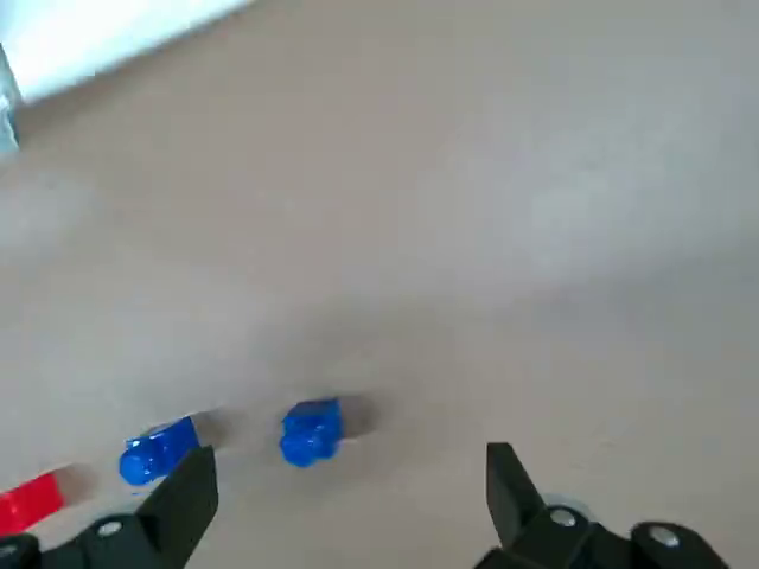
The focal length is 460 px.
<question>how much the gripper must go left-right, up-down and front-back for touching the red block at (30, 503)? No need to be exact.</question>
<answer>27 cm left, 14 cm down, 20 cm forward</answer>
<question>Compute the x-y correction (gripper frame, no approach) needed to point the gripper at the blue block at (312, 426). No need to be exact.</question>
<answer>4 cm left, 6 cm down</answer>
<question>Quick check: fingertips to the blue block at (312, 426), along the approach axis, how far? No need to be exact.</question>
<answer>about 16 cm</answer>
